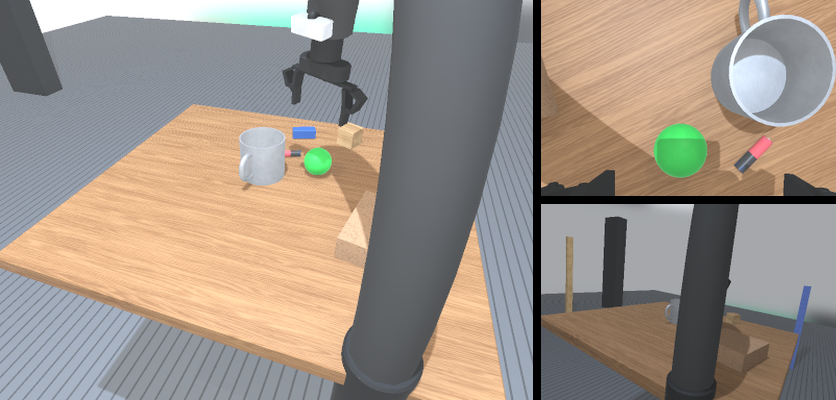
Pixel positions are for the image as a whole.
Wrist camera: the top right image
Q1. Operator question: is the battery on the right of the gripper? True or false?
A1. true

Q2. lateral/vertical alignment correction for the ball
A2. 1.4 cm to the left / 0.7 cm up

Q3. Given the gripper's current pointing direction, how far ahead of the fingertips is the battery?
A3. 12.5 cm

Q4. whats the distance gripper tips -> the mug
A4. 18.6 cm

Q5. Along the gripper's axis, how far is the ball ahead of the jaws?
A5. 7.6 cm

